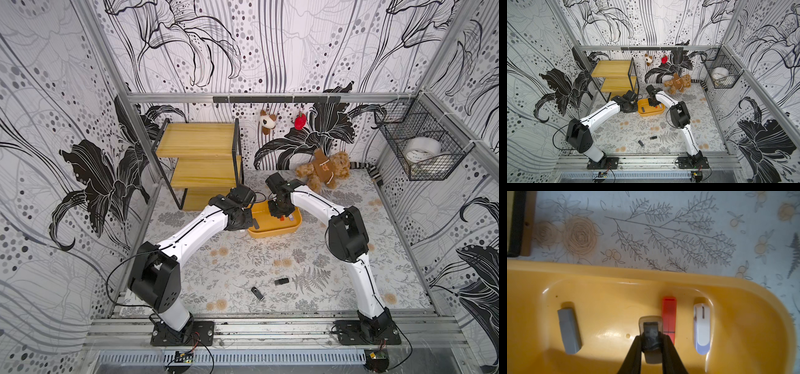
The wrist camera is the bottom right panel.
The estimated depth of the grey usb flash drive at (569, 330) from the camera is 12.7 cm.
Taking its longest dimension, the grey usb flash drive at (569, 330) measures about 6.2 cm.
